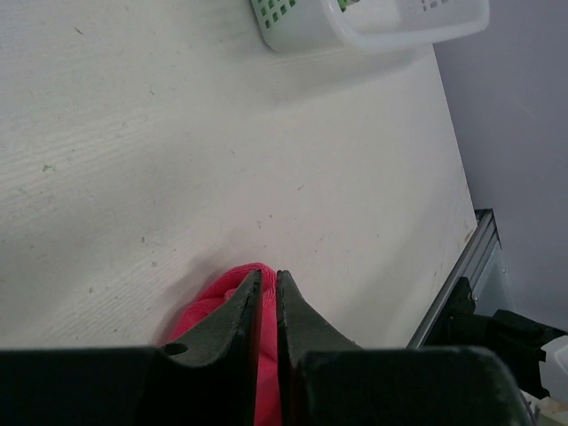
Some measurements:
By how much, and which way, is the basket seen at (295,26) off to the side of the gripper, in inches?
Right 0.5 inches.

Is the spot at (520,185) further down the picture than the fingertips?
No.

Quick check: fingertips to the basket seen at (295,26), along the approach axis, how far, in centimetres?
21.1 centimetres.

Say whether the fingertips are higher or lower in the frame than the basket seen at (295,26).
Lower.

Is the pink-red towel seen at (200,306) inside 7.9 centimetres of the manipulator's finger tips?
No.

